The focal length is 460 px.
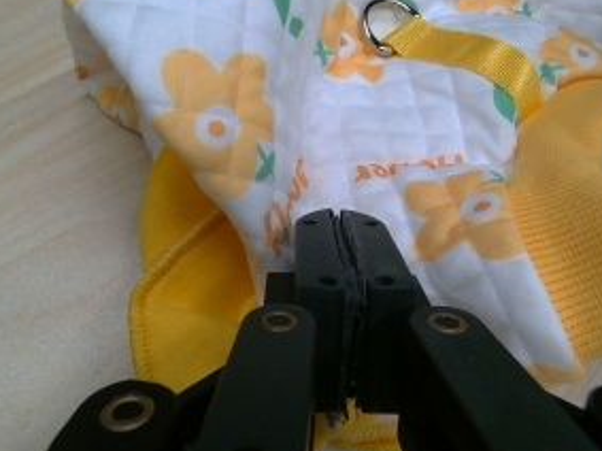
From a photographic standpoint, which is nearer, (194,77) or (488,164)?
(194,77)

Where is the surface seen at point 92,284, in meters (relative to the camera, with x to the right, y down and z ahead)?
(-0.051, 0.014, 0.113)

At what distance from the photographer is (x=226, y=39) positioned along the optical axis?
9.4 cm

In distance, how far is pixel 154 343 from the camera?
94 mm

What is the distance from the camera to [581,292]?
0.090 meters

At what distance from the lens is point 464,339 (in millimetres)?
68

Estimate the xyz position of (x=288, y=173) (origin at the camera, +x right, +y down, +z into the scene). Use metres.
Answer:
(-0.003, -0.011, 0.102)

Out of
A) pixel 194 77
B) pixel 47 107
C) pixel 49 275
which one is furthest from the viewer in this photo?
pixel 47 107

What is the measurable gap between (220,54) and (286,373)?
65 millimetres

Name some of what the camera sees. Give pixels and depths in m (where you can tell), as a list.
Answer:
- metal ring (390, 22)
- garment (441, 132): 0.118 m

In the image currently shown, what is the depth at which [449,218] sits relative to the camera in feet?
0.322

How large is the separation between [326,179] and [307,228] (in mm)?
20

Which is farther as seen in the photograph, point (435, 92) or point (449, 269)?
point (435, 92)

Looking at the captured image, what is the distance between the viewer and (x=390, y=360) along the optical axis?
7.9 centimetres

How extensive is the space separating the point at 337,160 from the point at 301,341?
0.058 m

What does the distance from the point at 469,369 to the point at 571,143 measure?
7.0 centimetres

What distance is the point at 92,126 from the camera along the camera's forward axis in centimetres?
13.4

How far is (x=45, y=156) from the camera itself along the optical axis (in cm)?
12.7
